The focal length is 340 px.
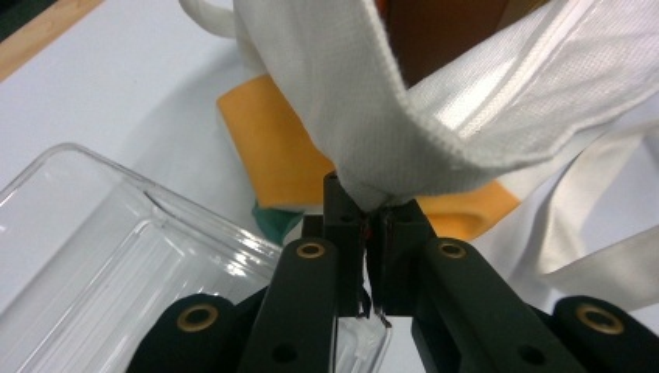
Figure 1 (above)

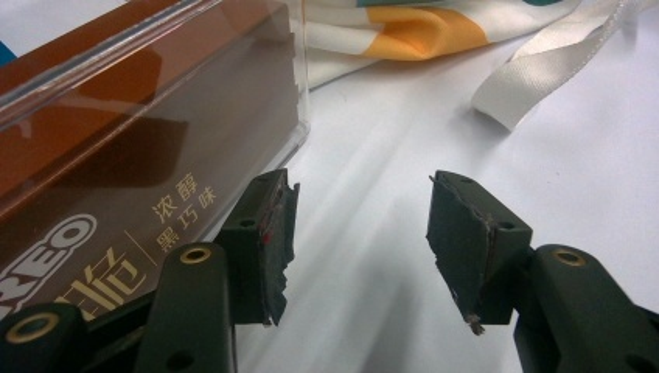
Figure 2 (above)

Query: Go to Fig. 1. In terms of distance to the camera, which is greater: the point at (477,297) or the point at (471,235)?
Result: point at (471,235)
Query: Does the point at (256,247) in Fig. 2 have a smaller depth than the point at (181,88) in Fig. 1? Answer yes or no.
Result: Yes.
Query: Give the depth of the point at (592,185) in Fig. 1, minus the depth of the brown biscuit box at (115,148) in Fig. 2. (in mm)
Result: 130
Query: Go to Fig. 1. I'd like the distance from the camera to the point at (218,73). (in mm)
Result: 268
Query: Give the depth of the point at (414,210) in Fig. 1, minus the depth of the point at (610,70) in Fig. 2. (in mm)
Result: -106
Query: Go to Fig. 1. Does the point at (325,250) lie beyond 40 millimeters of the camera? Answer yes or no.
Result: Yes.
